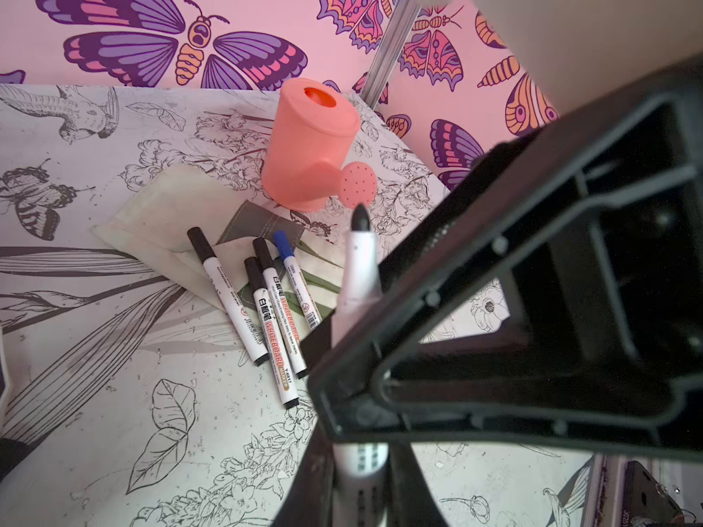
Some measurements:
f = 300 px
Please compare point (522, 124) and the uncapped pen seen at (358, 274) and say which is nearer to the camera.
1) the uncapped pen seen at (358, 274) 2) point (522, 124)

1) the uncapped pen seen at (358, 274)

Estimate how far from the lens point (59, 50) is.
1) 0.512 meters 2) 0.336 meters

2) 0.336 meters

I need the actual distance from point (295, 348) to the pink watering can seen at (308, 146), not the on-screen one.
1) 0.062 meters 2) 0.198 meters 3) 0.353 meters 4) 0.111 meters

2) 0.198 meters

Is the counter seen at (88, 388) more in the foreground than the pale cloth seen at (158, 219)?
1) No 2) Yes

2) Yes

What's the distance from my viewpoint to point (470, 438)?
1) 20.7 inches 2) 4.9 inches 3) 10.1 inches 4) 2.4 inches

4) 2.4 inches

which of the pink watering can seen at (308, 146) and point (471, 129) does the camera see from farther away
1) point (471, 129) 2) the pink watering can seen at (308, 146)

1) point (471, 129)

